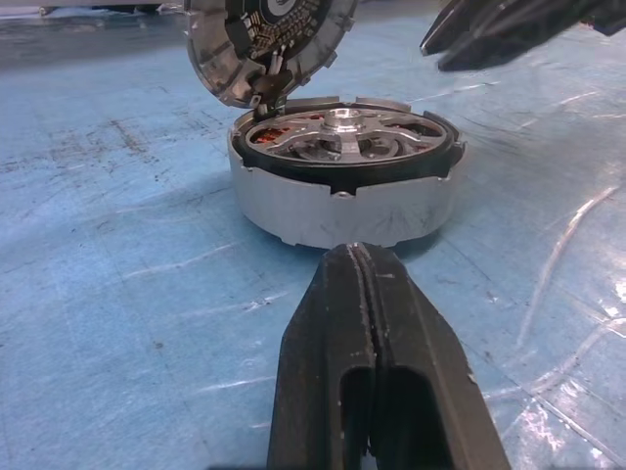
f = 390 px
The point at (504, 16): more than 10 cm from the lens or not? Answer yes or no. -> yes
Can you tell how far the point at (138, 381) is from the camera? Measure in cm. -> approx. 10.2 cm
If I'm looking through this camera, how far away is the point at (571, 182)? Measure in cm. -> approx. 19.5 cm
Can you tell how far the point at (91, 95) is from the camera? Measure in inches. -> approx. 11.5 in
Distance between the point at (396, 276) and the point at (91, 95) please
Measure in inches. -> approx. 12.0 in
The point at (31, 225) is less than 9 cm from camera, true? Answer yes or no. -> no
